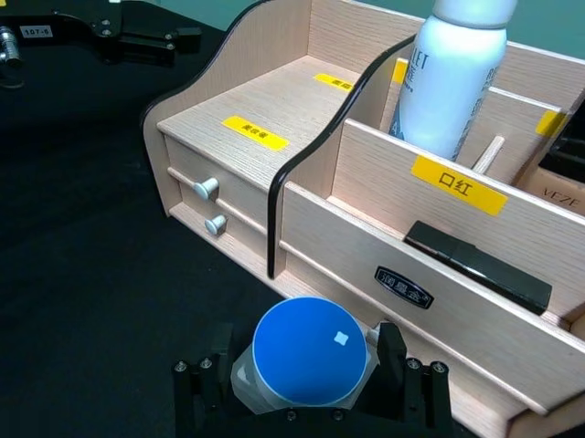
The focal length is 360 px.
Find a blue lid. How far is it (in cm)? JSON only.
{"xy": [309, 353], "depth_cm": 16.5}
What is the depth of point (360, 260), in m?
0.19
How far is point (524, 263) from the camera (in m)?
0.19
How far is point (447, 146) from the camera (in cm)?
20.3
